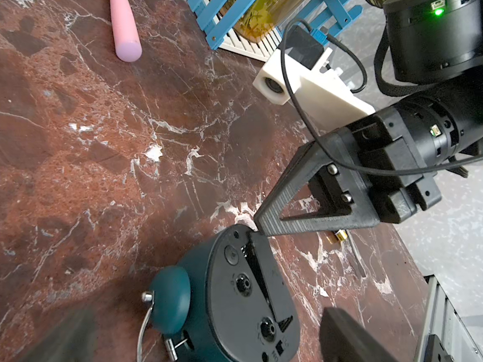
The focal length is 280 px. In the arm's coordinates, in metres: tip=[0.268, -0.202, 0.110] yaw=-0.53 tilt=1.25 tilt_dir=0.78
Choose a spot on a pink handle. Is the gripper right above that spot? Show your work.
Pink handle: at (125, 33)
Spot straight below the gripper: (93, 358)
Error right in the picture: about -0.043 m (measured in the arm's xy plane; from this camera angle, the point appears right of the landing spot)
Error up in the picture: about 0.247 m
Picture right, in the arm's axes = (cos(yaw), sin(yaw)) = (cos(-0.53), sin(-0.53)) = (0.863, -0.506)
Picture up, in the arm's axes = (-sin(yaw), cos(yaw)) = (0.506, 0.863)
Move = error right * picture right + error up * picture up = -0.043 * (0.863, -0.506) + 0.247 * (0.506, 0.863) = (0.088, 0.235) m
Goal = tip + move = (0.268, -0.202) + (0.088, 0.235) = (0.356, 0.033) m
Length of the move = sqrt(0.088^2 + 0.235^2) = 0.251 m
Lined up (within 0.02 m)? 0.251 >= 0.02, so no
